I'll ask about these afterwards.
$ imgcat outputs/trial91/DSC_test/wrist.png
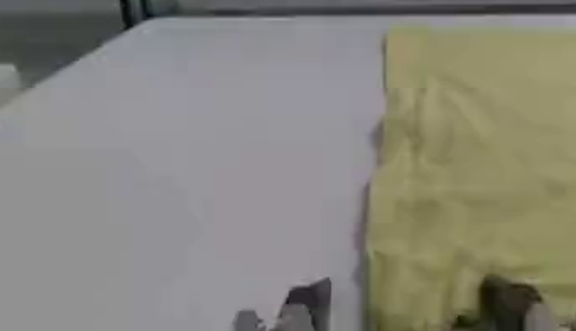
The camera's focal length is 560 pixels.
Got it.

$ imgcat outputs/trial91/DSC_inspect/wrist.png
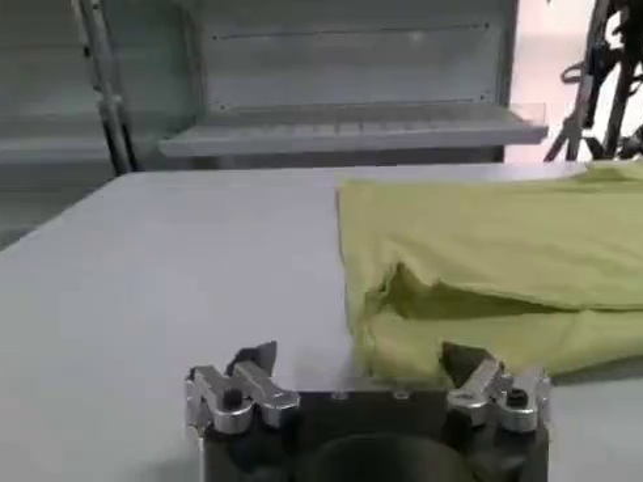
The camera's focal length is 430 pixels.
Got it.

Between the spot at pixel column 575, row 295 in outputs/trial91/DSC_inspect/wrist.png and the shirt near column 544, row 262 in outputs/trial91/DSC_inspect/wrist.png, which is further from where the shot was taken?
shirt near column 544, row 262 in outputs/trial91/DSC_inspect/wrist.png
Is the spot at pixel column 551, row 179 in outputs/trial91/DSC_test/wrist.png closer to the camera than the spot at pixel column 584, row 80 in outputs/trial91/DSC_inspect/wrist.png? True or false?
true
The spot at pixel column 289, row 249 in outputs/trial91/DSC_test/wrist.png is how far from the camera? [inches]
10.2
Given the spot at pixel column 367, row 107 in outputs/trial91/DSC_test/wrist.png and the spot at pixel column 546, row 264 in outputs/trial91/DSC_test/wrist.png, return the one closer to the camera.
spot at pixel column 546, row 264 in outputs/trial91/DSC_test/wrist.png
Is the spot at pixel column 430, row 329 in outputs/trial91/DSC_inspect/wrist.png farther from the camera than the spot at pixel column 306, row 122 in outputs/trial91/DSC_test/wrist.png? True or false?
false
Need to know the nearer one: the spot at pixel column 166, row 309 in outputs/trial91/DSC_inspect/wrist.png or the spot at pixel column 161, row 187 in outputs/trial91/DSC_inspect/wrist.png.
spot at pixel column 166, row 309 in outputs/trial91/DSC_inspect/wrist.png
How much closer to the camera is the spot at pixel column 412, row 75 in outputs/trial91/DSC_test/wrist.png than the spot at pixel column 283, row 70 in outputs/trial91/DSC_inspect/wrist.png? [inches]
33.4
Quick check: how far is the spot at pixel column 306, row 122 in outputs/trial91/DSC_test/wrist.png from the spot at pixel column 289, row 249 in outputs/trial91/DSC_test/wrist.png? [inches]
5.6
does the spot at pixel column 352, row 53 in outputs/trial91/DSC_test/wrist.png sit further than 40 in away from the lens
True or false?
false
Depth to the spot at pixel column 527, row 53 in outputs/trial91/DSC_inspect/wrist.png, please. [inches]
49.2
